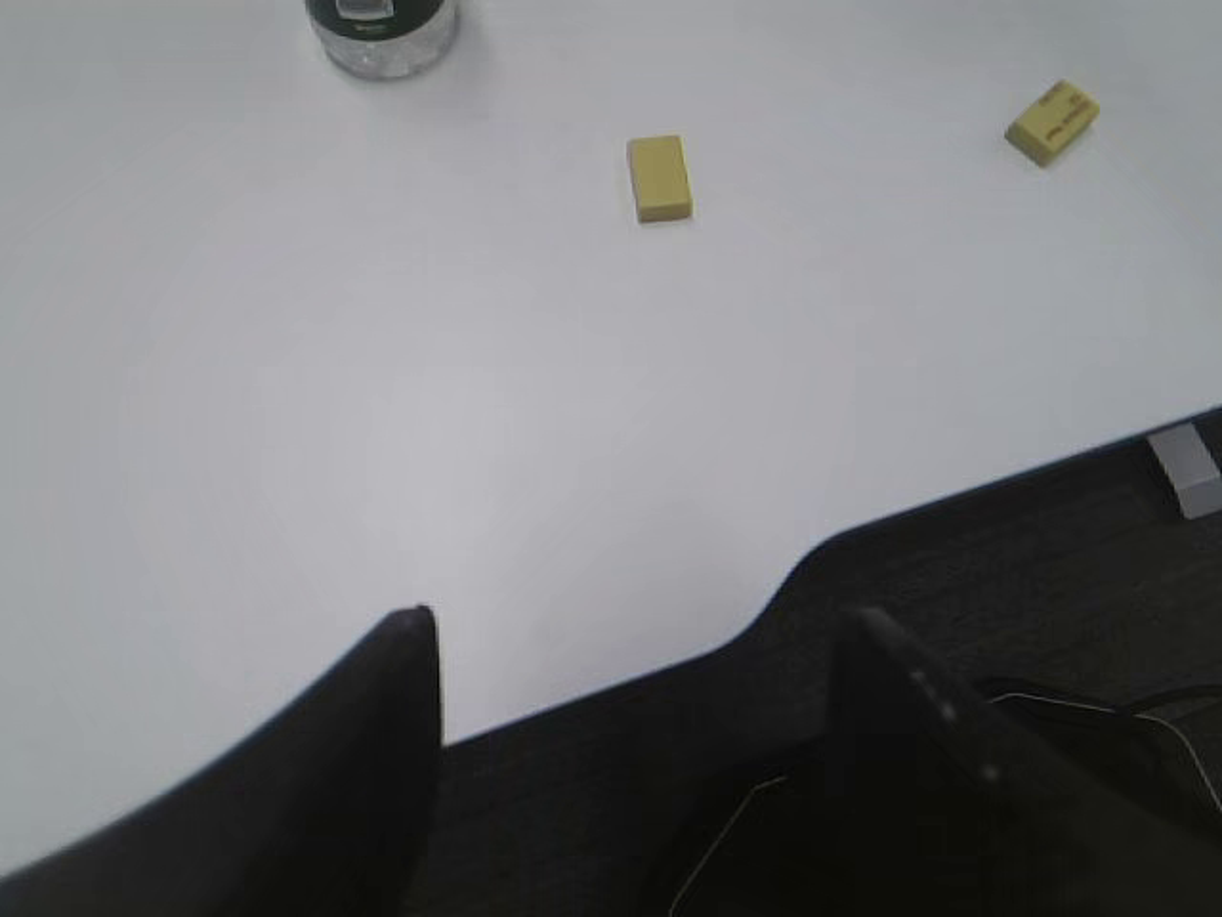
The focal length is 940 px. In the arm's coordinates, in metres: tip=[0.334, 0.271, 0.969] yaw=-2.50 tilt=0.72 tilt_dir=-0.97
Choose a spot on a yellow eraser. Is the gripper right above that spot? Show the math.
Yellow eraser: pixel (1051, 125)
Going straight down, the gripper lands at: (587, 758)
Offset right in the image ≈ 0.180 m
Offset up in the image ≈ 0.235 m
Image right, in the arm's axes = (cos(yaw), sin(yaw)) = (cos(-2.50), sin(-2.50)) = (-0.801, -0.598)
Image up, in the arm's axes = (-sin(yaw), cos(yaw)) = (0.598, -0.801)
Move = offset right × image right + offset up × image up = 0.180 × (-0.801, -0.598) + 0.235 × (0.598, -0.801) = (-0.004, -0.296) m
New position = tip + move = (0.334, 0.271) + (-0.004, -0.296) = (0.330, -0.025) m
Length of the move = √((-0.004)² + (-0.296)²) = 0.296 m
Lined up (within 0.02 m)? 0.296 ≥ 0.02, so no
